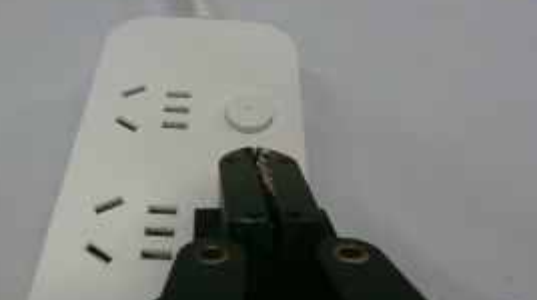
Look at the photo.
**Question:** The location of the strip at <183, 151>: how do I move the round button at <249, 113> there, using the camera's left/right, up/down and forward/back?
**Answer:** Left: 1.9 cm, down: 1.2 cm and back: 0.7 cm

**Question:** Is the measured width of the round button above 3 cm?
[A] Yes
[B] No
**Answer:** B

